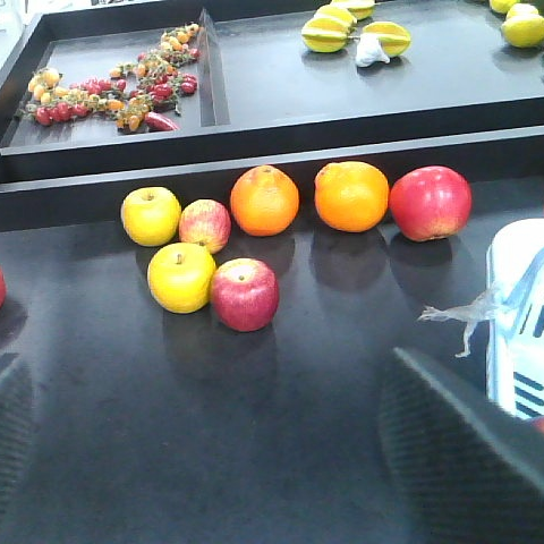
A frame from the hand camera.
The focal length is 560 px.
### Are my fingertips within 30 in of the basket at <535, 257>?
Yes

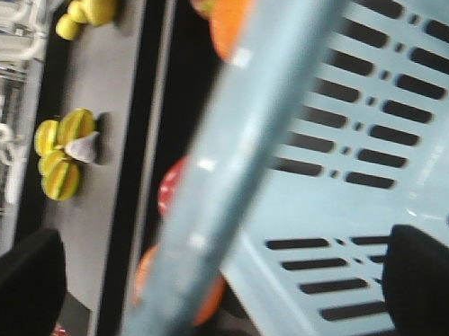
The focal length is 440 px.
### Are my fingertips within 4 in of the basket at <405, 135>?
No

